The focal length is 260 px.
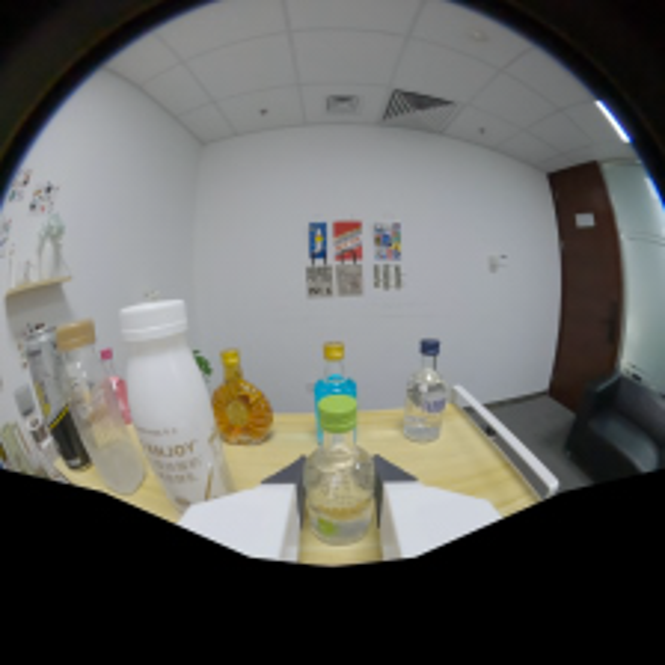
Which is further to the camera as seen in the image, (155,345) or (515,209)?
(515,209)

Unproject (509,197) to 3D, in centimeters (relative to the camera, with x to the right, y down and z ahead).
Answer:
(164.7, -128.1, 172.8)

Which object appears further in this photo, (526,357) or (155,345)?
(526,357)

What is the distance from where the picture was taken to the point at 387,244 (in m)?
1.833

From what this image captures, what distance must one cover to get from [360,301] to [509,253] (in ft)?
4.765

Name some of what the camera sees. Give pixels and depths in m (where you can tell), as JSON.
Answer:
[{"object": "blue bottle", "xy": [333, 387], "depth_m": 0.216}, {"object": "white bottle", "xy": [167, 402], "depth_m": 0.104}, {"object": "clear blue-capped bottle", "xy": [426, 393]}, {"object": "clear green-capped bottle", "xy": [339, 482]}, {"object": "amber decanter", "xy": [241, 405], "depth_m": 0.224}]

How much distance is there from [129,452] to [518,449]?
314mm

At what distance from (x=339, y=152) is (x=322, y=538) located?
86.26 inches

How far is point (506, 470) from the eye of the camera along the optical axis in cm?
16.1

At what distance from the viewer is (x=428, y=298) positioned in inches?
75.48

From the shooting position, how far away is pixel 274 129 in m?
1.601

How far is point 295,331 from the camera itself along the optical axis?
1.948 metres

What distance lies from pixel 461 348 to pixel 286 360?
57.28 inches

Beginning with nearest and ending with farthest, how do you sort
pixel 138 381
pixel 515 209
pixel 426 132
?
pixel 138 381 → pixel 426 132 → pixel 515 209

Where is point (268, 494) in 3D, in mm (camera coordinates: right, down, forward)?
(-24, 61, 83)

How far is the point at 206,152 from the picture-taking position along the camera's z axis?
5.303 feet

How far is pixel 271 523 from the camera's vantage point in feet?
0.209

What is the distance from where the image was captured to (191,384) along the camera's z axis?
0.117m
